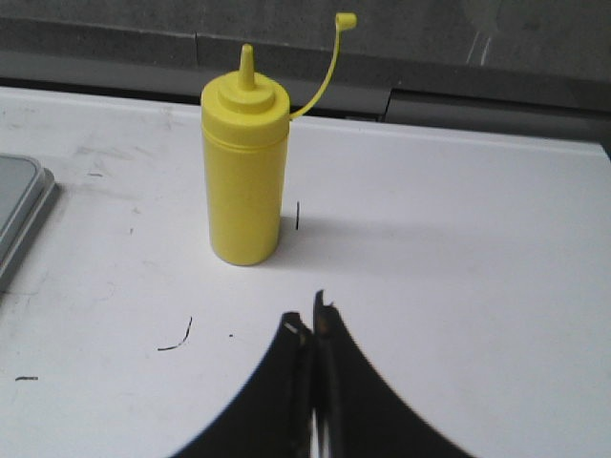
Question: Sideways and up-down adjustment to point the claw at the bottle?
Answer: Shift it 41mm left and 26mm up.

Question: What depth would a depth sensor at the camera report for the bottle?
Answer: It's 303mm away.

